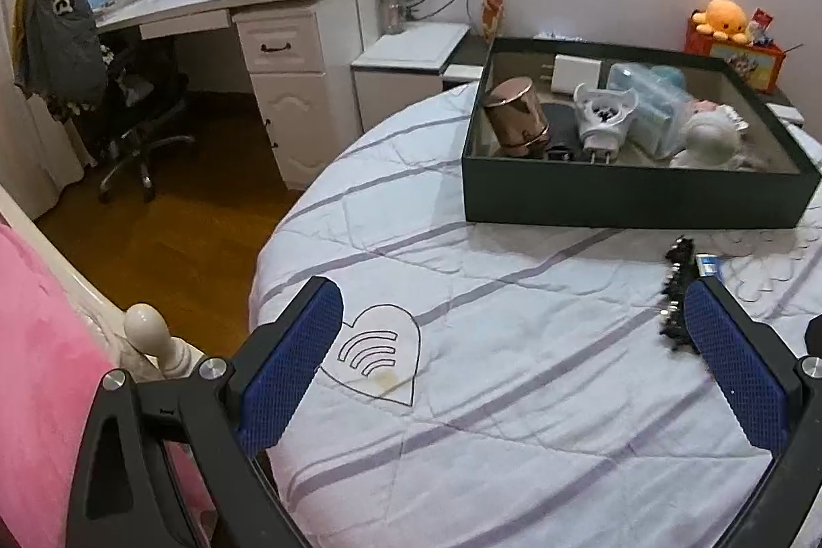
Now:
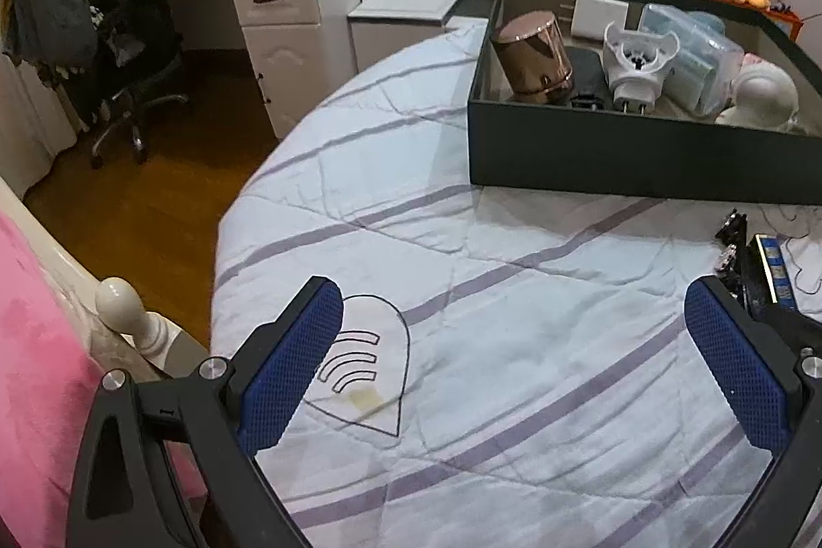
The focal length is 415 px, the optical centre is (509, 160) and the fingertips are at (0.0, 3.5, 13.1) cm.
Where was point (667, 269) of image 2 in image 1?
[623, 283]
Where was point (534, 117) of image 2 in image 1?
[515, 168]
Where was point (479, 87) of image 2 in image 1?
[471, 144]
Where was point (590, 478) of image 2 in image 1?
[556, 437]
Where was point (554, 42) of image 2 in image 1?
[532, 105]
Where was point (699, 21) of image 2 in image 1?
[659, 76]
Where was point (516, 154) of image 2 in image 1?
[501, 197]
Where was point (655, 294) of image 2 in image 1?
[611, 302]
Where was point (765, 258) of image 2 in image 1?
[705, 273]
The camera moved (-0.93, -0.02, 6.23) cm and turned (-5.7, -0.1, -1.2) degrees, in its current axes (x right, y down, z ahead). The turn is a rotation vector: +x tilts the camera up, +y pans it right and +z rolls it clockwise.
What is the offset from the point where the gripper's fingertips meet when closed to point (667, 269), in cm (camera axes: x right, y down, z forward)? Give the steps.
Match in image 1: (623, 283)
Lens distortion: too large to triangulate
Estimated depth: about 19.5 cm
Right of the camera: about 8.0 cm
Down from the camera: about 5.5 cm
Offset = (right, down, depth) - fingertips = (8.0, 5.5, 19.5) - (0.0, 3.5, 13.1) = (8.0, 2.0, 6.4) cm
Between the fingers? no
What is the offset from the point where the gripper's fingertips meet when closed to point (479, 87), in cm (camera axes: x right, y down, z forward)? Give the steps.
Match in image 1: (471, 144)
Lens distortion: small
With the camera's turn undone = (471, 144) rotated by (5.7, 0.1, 1.2) degrees = (472, 102)
Disparity in y = 102 - 87 = 15 px
Pixels from centre = 102 - 160 = -58 px
Depth = (focal length * move down - pixels from centre * move ahead) / disparity = (415 * (-0.02) - (-58) * 6.23) / 15 = (-8.3 - (-361.34)) / 15 = 353.04 / 15 = 23.5 cm
Right of the camera = (x - centre x) * depth / focal length = (479 - 509) * 23.5 / 415 = -1.7 cm
Down from the camera = (y - centre y) * depth / focal length = (87 - 160) * 23.5 / 415 = -4.1 cm
Offset = (right, down, depth) - fingertips = (-1.7, -4.1, 23.5) - (0.0, 3.5, 13.1) = (-1.7, -7.6, 10.4) cm
Between the fingers? no
